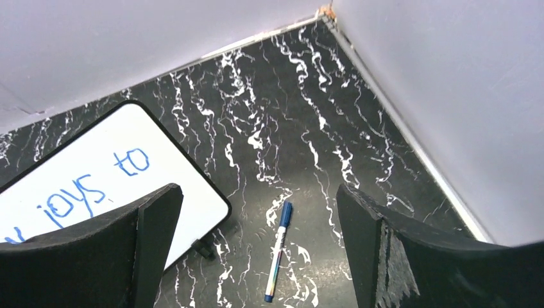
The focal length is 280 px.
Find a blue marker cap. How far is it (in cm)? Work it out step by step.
Pixel: (288, 205)
Edge pixels: (283, 226), (289, 202)
Size in the image = √((289 − 283)² + (226 − 202)²) = 25 px
True size ≈ 3.6 cm
Depth = focal length × true size ÷ size in the image = 280 × 3.6 ÷ 25 = 40.3 cm
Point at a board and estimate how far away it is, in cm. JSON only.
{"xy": [123, 157], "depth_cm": 33.9}
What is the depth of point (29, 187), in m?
0.309
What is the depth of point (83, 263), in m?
0.070
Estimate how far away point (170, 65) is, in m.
0.683
